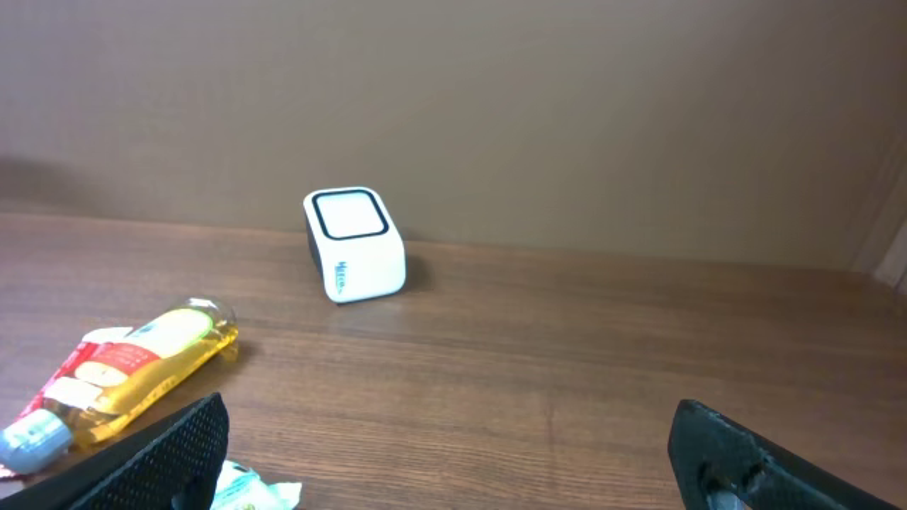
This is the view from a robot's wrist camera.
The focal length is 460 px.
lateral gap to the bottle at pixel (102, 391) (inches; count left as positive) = +8.9
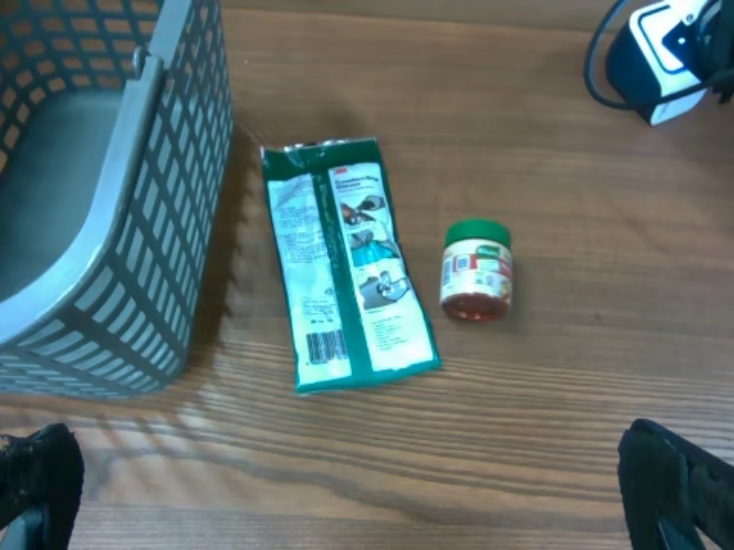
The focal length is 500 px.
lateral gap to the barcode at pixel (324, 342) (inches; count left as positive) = +1.4
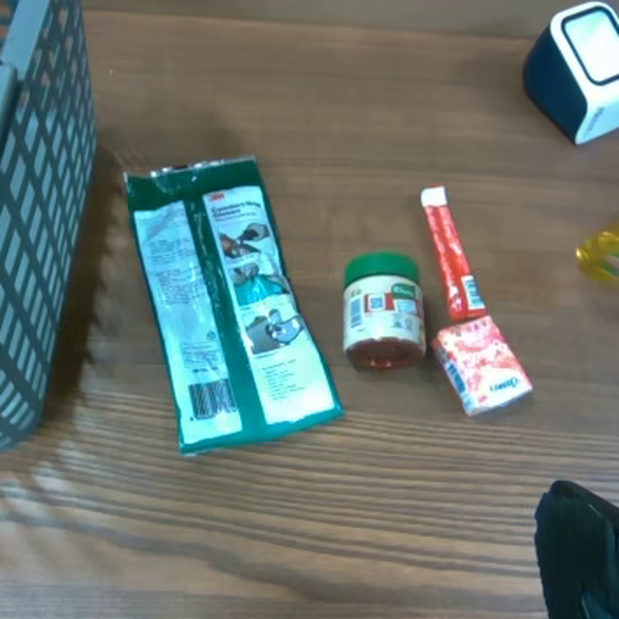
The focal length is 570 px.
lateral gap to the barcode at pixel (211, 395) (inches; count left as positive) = +1.0
